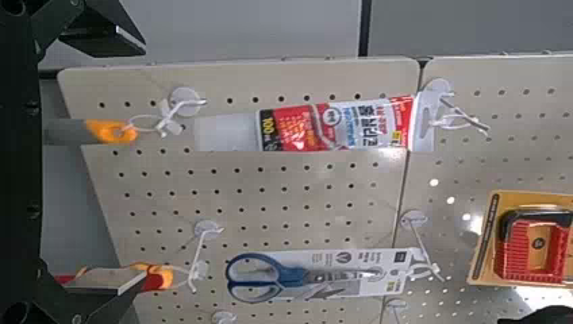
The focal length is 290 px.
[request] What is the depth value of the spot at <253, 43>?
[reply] about 0.324 m
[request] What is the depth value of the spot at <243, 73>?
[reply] about 0.319 m
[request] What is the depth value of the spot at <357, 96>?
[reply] about 0.334 m
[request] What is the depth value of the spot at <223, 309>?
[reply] about 0.464 m
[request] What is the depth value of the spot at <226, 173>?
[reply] about 0.366 m
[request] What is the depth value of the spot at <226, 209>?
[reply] about 0.388 m
